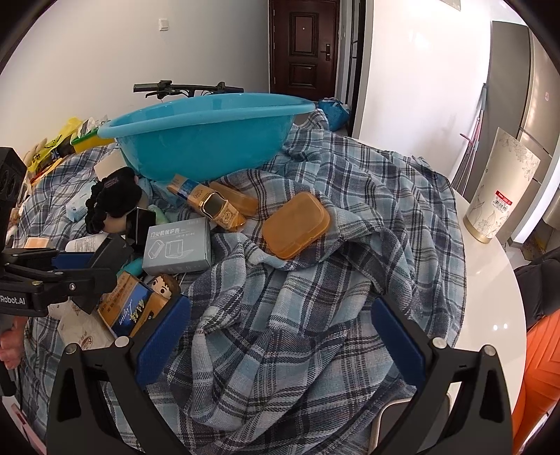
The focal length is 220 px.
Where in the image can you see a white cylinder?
(496,189)

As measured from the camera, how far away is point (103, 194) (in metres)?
0.175

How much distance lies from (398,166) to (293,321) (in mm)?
341

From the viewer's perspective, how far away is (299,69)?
3041 mm

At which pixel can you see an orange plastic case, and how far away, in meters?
[296, 225], 0.187 meters

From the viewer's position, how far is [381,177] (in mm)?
319

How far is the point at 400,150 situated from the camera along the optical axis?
134.6cm

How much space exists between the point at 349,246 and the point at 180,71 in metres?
1.638

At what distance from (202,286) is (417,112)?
163.8 centimetres

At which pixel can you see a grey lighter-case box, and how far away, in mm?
(178,248), 172 mm

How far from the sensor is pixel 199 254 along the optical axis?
170 millimetres

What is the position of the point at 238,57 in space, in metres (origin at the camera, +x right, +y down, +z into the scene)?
(-0.470, -2.075, 1.873)

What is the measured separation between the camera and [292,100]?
328 millimetres

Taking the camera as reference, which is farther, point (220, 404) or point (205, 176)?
point (205, 176)

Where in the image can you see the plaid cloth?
[315,280]

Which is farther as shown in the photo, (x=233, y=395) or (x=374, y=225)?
(x=374, y=225)

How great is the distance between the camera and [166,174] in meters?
0.237

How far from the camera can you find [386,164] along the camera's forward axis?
1.058ft

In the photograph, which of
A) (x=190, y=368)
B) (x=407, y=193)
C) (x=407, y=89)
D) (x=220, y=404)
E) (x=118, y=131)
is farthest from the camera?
(x=407, y=89)

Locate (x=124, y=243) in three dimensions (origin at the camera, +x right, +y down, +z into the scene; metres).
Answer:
(-0.119, 0.007, 0.135)

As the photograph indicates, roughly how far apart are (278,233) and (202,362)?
0.124 metres
